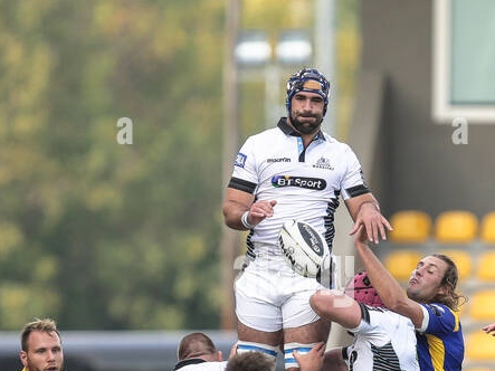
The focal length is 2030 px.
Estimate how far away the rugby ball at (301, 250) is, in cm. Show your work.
Edges: (284, 222), (320, 280)
Real size: about 38.7 cm
Apparent size = sqrt((320 - 284)^2 + (280 - 222)^2) = 68 px
Depth = focal length * real size / apparent size = 2030 * 38.7 / 68 = 1155.3 cm
